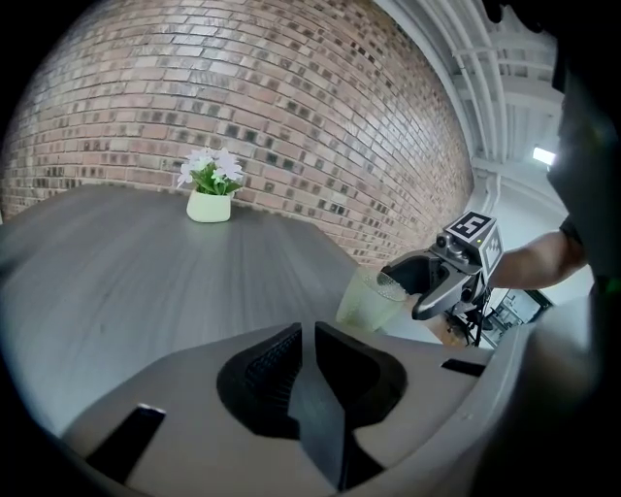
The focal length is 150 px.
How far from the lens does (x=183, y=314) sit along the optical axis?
0.135 metres

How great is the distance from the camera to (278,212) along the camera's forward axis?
69.6cm

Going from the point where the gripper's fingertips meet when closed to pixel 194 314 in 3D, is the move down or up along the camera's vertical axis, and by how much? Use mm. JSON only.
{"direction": "down", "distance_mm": 29}

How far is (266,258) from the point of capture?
1.048 ft

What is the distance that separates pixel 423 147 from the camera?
2.783 feet

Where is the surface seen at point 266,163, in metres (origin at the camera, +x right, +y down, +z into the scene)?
(-0.189, -0.357, 0.564)

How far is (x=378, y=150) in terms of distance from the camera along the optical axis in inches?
28.88

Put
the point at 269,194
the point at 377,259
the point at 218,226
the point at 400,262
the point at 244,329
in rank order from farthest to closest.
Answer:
1. the point at 377,259
2. the point at 269,194
3. the point at 218,226
4. the point at 400,262
5. the point at 244,329

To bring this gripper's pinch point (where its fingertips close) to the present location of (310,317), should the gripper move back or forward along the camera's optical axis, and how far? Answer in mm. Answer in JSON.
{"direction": "forward", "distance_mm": 104}

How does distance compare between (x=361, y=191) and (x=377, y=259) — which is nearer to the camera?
(x=361, y=191)

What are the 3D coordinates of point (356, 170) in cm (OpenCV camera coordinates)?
(25.7, -42.8, 74.5)

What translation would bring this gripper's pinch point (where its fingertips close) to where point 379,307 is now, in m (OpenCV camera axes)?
(0.072, 0.016, 0.043)

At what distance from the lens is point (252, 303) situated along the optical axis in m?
0.198

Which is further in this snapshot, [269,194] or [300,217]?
[300,217]

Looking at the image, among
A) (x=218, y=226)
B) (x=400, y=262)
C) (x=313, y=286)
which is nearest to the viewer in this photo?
(x=400, y=262)

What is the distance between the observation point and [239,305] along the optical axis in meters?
0.186

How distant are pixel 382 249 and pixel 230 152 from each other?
1286mm

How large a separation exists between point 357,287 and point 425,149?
139.2cm

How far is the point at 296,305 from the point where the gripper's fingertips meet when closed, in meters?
0.129

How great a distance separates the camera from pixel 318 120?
543 millimetres

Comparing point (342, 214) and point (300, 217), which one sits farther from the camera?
point (342, 214)

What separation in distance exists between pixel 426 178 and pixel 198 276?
160.6 cm

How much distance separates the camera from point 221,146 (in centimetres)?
45.6

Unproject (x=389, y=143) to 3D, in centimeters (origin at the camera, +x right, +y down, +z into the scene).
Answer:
(49.0, -64.5, 73.2)

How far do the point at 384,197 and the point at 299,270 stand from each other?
90.5 cm

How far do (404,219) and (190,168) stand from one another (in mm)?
1429

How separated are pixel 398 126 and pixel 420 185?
58.2 cm
